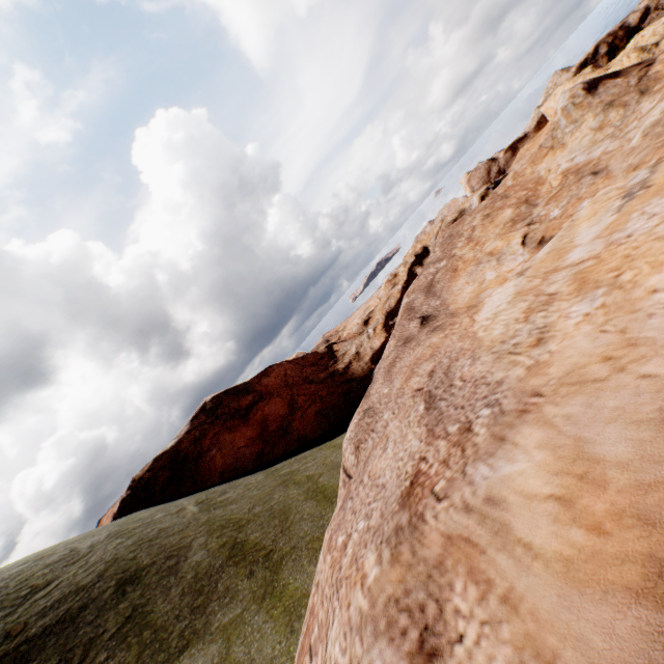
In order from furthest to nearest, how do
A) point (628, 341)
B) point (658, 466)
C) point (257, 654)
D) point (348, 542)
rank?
point (257, 654), point (348, 542), point (628, 341), point (658, 466)

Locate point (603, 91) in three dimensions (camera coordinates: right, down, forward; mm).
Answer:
(16357, -14480, 20016)

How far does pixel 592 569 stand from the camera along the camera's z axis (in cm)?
341

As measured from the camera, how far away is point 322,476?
1413 cm

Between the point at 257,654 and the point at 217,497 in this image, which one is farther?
the point at 217,497

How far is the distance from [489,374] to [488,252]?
41.1 feet

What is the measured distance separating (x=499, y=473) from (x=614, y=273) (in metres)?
5.10

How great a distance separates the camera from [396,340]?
18016 millimetres

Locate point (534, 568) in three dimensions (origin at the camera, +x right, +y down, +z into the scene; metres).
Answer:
(2.31, 2.68, 3.77)

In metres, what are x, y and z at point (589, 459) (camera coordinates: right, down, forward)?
(3.39, 1.67, 4.37)

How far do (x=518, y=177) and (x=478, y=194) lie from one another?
3.25 m

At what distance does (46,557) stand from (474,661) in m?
19.6

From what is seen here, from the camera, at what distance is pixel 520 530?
4.23 meters

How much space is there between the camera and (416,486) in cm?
630

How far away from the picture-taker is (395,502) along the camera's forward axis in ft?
20.6

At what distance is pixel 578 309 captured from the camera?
7.06m

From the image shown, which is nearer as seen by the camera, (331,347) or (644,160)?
(644,160)

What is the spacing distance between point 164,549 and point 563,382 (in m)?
14.8

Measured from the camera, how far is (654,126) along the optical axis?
13.0 meters

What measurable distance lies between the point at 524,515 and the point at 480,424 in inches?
85.1

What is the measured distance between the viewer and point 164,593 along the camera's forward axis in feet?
34.9

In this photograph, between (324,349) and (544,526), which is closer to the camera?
(544,526)

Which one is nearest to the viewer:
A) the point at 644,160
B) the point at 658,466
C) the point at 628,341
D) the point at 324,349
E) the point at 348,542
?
the point at 658,466
